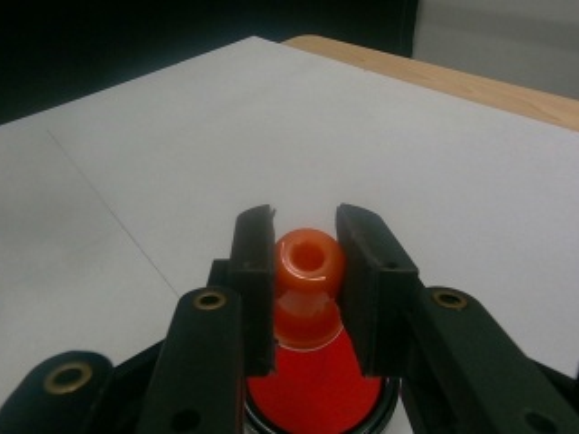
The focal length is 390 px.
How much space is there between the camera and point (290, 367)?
0.539 feet

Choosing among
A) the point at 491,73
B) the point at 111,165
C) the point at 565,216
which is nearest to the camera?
the point at 565,216

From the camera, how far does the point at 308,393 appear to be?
6.12 inches

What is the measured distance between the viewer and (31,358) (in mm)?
187

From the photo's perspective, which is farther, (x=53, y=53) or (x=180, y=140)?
(x=53, y=53)

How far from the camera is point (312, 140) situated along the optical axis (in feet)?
1.055

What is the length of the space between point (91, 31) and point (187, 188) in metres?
0.334

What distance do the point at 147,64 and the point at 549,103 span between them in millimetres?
481

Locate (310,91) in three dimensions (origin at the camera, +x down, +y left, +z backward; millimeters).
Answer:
(-125, -20, -390)

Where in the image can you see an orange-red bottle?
[306, 272]

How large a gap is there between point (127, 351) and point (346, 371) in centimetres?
10.6

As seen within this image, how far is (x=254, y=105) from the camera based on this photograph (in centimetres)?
37.5

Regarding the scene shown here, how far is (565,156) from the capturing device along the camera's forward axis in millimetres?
281

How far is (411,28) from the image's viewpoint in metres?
1.564

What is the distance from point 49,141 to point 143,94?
10.8 centimetres

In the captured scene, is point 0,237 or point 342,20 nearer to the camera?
point 0,237

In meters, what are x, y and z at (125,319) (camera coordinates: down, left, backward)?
(0.054, 0.086, -0.202)

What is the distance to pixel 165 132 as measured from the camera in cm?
34.8
